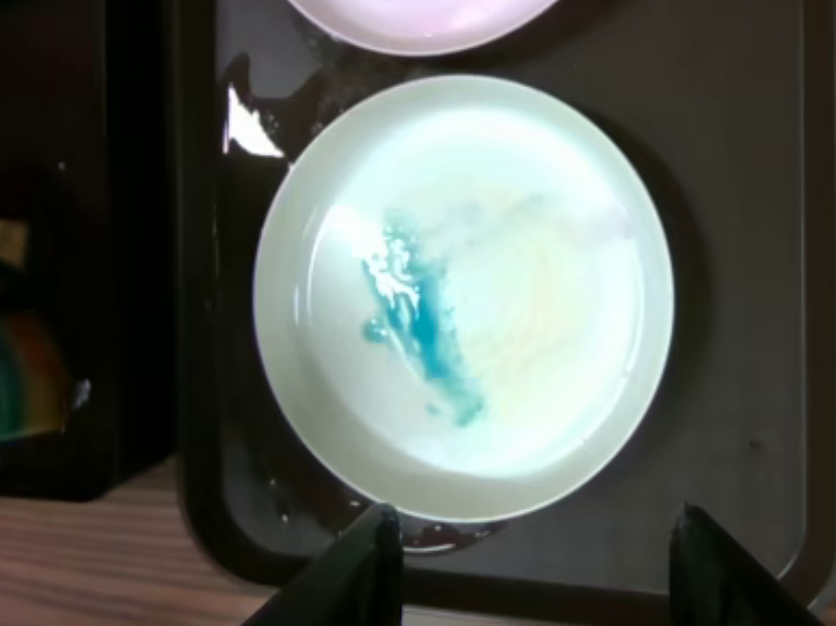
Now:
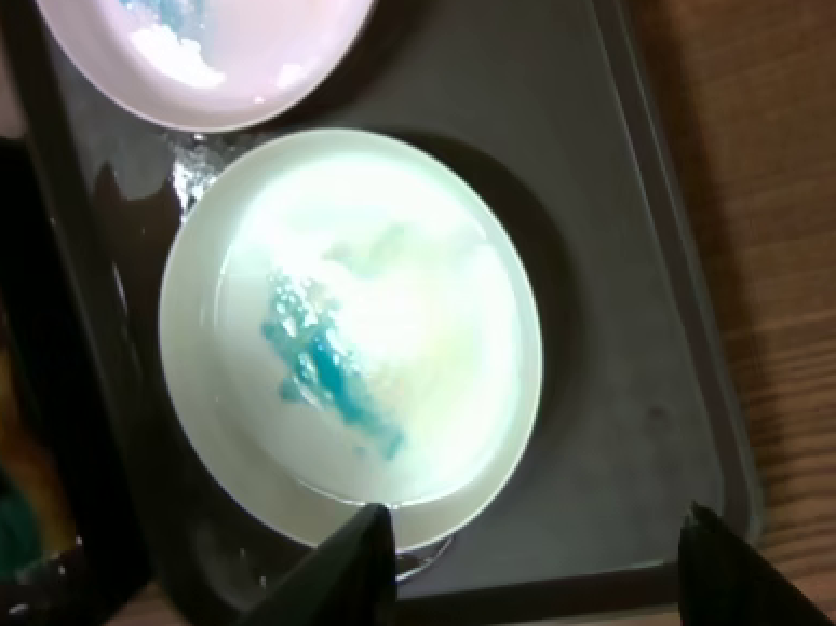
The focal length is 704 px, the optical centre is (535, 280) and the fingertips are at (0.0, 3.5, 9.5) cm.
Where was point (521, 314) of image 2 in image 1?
[647, 314]
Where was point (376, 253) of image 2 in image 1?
[509, 216]
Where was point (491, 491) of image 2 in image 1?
[567, 485]
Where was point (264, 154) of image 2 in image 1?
[422, 87]
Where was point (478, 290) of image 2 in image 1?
[606, 279]
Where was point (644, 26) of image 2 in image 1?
out of view
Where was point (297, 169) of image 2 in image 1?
[451, 111]
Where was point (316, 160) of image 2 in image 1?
[474, 108]
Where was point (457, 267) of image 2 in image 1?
[591, 251]
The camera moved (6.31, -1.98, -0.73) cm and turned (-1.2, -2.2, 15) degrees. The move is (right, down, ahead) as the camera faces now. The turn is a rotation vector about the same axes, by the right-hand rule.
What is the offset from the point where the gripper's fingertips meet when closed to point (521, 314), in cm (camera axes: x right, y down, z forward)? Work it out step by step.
Same point in image 1: (647, 314)
Lens distortion: small
Corrected for the turn = (647, 314) rotated by (1.2, 2.2, -15) degrees = (678, 266)
Shift in x = 678 - 521 = 157 px
Pixels from centre = 678 - 535 = 143 px
Depth = (focal length · move right - pixels from centre · move ahead) / shift = (704 · 6.31 - 143 · (-0.73)) / 157 = (4442.24 - (-104.39)) / 157 = 4546.63 / 157 = 29.0 cm
Right of the camera = (x - centre x) · depth / focal length = (521 - 535) · 29.0 / 704 = -0.6 cm
Down from the camera = (y - centre y) · depth / focal length = (314 - 280) · 29.0 / 704 = 1.4 cm
From the fingertips = (right, down, depth) - fingertips = (-0.6, 1.4, 29.0) - (0.0, 3.5, 9.5) = (-0.6, -2.1, 19.5) cm
Between the fingers? no
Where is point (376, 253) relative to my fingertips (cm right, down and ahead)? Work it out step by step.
Same point in image 1: (509, 216)
Lens distortion: small
Corrected for the turn = (509, 216) rotated by (1.2, 2.2, -15) degrees = (518, 207)
Shift in x = 518 - 376 = 142 px
Pixels from centre = 518 - 535 = -17 px
Depth = (focal length · move right - pixels from centre · move ahead) / shift = (704 · 6.31 - (-17) · (-0.73)) / 142 = (4442.24 - 12.41) / 142 = 4429.83 / 142 = 31.2 cm
Right of the camera = (x - centre x) · depth / focal length = (376 - 535) · 31.2 / 704 = -7.0 cm
Down from the camera = (y - centre y) · depth / focal length = (253 - 280) · 31.2 / 704 = -1.2 cm
From the fingertips = (right, down, depth) - fingertips = (-7.0, -1.2, 31.2) - (0.0, 3.5, 9.5) = (-7.0, -4.7, 21.7) cm
Between the fingers? no
